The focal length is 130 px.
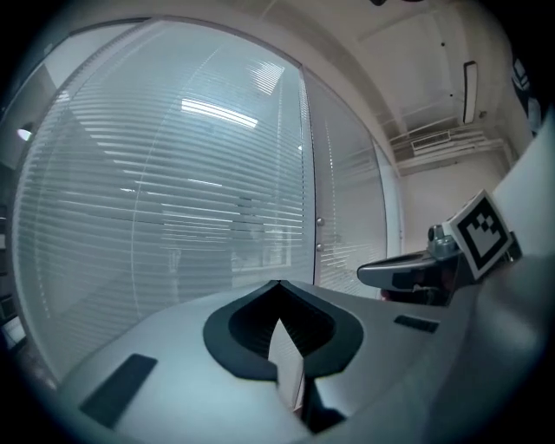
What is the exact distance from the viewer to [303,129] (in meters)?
0.491

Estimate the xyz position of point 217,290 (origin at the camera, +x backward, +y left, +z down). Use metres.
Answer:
(-0.273, 0.148, 0.166)

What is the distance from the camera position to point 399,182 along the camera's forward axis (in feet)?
6.481

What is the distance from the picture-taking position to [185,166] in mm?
254

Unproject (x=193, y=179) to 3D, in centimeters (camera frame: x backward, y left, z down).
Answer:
(-26.6, 19.9, -9.6)

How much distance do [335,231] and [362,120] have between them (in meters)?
1.478

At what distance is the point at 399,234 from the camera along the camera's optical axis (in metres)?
1.484

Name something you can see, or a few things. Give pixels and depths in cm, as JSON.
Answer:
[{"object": "blinds", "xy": [173, 200], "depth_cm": 23.9}]

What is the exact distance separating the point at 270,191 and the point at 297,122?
0.360m

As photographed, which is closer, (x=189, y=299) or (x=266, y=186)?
(x=189, y=299)

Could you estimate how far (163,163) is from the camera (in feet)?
0.739

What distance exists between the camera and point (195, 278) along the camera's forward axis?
251mm

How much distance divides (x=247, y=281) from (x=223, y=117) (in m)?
0.467

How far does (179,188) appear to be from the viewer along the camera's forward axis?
24.8 cm

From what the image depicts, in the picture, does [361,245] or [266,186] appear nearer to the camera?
[266,186]

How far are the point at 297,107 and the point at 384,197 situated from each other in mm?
1185

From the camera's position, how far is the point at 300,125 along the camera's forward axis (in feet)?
1.591
